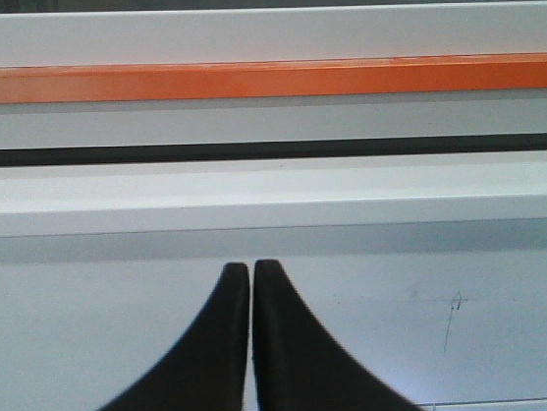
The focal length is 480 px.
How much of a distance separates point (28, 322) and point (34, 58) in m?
0.200

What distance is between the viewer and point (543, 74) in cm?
34.5

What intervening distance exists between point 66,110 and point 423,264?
29.0cm

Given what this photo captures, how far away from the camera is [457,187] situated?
13.63 inches

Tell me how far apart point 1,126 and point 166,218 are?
14.7cm

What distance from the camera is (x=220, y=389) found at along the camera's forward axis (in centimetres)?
6.9

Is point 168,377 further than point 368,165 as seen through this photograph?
No

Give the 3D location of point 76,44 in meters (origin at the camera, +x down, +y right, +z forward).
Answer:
(-0.113, -0.140, 0.332)

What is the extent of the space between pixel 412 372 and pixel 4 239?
13.22 inches

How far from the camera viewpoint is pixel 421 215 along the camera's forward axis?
344 millimetres

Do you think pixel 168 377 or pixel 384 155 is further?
pixel 384 155

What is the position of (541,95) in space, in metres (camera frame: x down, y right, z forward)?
(-0.081, 0.196, 0.364)

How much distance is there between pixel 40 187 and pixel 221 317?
29.7 cm

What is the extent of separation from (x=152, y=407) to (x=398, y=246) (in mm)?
320

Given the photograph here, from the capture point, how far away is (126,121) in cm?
35.7

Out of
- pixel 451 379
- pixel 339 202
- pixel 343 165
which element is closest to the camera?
pixel 339 202

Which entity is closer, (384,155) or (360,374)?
(360,374)

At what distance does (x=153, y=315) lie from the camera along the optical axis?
376mm

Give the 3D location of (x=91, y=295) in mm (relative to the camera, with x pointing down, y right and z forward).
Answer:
(68, -137, 366)

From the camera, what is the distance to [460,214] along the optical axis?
346 mm

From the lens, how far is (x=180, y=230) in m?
0.342

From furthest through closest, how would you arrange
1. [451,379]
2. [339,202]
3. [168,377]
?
[451,379], [339,202], [168,377]

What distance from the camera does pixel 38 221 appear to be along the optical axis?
327 mm
